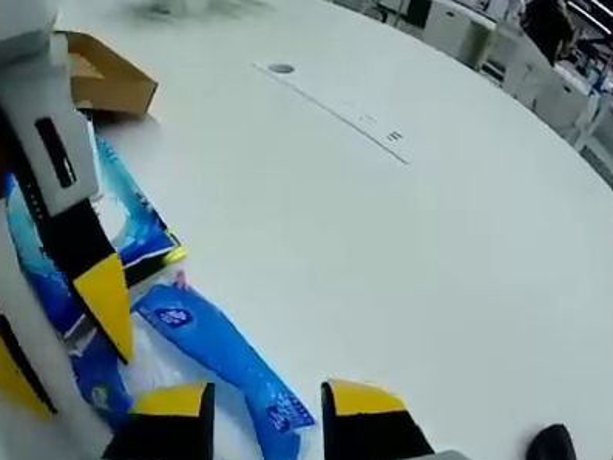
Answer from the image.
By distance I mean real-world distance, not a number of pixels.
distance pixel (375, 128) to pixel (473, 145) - 16.9 centimeters
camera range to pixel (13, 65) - 6.5 centimeters
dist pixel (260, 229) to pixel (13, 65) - 21.8 centimeters
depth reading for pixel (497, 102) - 61.3 centimeters
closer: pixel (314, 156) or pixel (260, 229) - pixel (260, 229)
